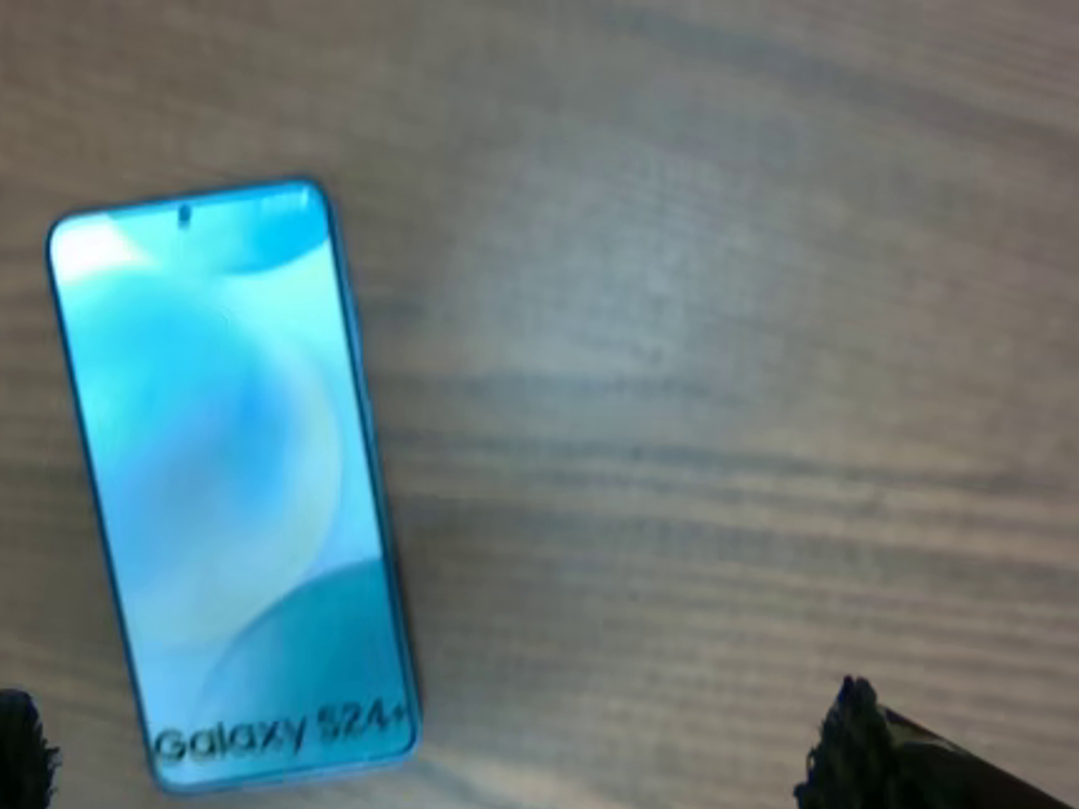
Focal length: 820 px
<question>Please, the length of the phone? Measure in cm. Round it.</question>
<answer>16 centimetres</answer>
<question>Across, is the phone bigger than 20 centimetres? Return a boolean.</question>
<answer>False</answer>
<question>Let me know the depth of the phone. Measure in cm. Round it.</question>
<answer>21 centimetres</answer>
